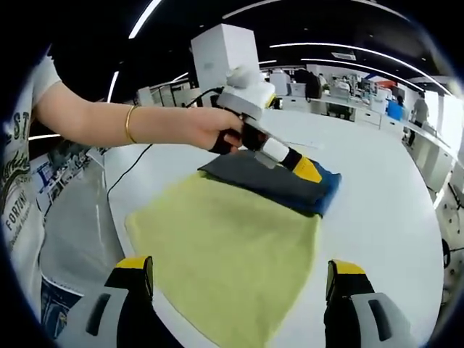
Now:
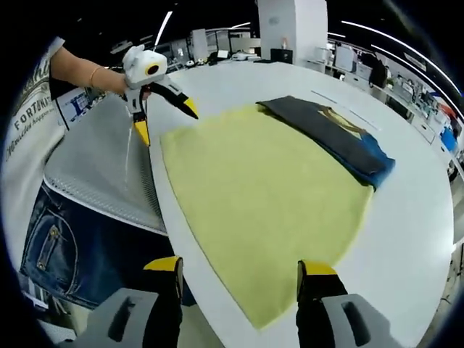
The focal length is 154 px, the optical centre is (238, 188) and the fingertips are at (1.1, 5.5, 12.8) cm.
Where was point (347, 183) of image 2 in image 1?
[291, 221]
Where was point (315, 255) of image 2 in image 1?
[277, 294]
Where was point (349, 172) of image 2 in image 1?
[291, 209]
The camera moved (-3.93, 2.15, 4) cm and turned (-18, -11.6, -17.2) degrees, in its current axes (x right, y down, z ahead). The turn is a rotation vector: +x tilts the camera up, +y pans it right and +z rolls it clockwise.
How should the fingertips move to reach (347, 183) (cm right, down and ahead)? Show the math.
In image 1: (291, 221)
Lens distortion: too large to triangulate
Depth ≈ 19.3 cm
Right of the camera ≈ 16.9 cm
Down from the camera ≈ -0.8 cm
From the fingertips = (right, down, depth) − fingertips = (16.9, -0.8, 19.3) − (1.1, 5.5, 12.8) = (15.8, -6.3, 6.5) cm
Between the fingers? no
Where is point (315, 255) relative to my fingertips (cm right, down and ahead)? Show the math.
In image 1: (277, 294)
Lens distortion: too large to triangulate
Depth ≈ 14.2 cm
Right of the camera ≈ 8.5 cm
Down from the camera ≈ 7.4 cm
From the fingertips = (right, down, depth) − fingertips = (8.5, 7.4, 14.2) − (1.1, 5.5, 12.8) = (7.4, 1.9, 1.4) cm
Between the fingers? no
